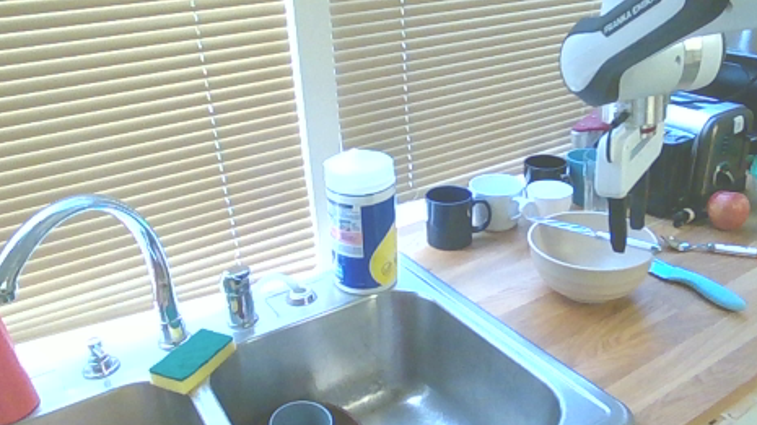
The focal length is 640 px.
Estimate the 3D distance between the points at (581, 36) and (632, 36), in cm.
8.0
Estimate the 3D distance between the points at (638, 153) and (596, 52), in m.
0.219
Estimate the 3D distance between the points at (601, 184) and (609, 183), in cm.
1.0
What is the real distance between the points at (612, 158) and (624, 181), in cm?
3.5
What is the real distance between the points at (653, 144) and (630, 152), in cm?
10.1
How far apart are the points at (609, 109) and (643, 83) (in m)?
0.125
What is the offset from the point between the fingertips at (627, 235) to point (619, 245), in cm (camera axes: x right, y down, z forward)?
-2.6, 1.1, -4.0
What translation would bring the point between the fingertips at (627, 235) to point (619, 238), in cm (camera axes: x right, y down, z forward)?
-2.8, 0.2, -4.5
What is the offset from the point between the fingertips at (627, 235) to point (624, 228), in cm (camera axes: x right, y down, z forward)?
-2.6, -1.2, -5.7
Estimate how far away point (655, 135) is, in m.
0.893
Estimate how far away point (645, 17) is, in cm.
59.6
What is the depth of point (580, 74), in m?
0.697
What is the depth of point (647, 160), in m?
0.871
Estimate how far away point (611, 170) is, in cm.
78.6
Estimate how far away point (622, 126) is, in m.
0.810
